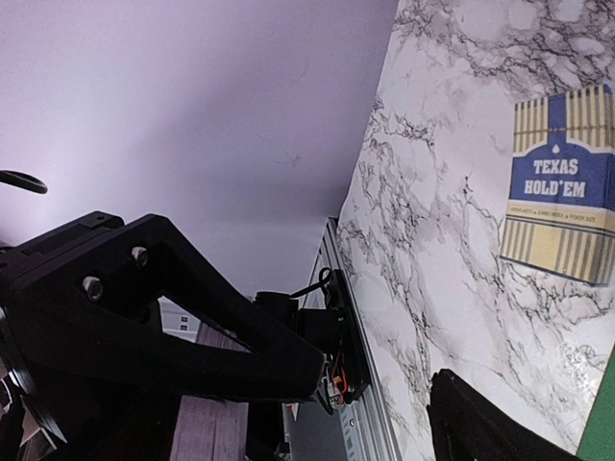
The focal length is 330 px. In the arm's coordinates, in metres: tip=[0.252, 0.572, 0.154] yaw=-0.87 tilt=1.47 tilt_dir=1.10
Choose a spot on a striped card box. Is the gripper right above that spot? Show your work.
Striped card box: at (560, 211)
Going straight down, the gripper lands at: (566, 369)
Error right in the image ≈ 0.045 m
Error up in the image ≈ 0.063 m
Image right, in the arm's axes = (cos(yaw), sin(yaw)) = (cos(-0.87), sin(-0.87)) = (0.645, -0.764)
Image up, in the arm's axes = (-sin(yaw), cos(yaw)) = (0.764, 0.645)
Move = error right × image right + error up × image up = 0.045 × (0.645, -0.764) + 0.063 × (0.764, 0.645) = (0.077, 0.006) m
Goal = tip + move = (0.252, 0.572) + (0.077, 0.006) = (0.329, 0.578) m
Length of the move = √(0.077² + 0.006²) = 0.077 m
Lined up (within 0.02 m)? 0.077 ≥ 0.02, so no
